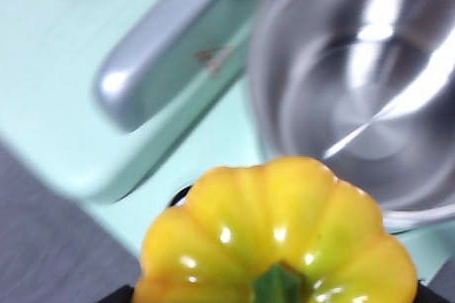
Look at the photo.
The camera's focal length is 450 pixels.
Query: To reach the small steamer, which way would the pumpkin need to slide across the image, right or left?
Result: right
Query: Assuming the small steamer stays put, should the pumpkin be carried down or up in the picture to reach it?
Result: up
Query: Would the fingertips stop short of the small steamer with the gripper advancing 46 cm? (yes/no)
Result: no
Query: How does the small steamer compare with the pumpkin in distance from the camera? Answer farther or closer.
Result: farther
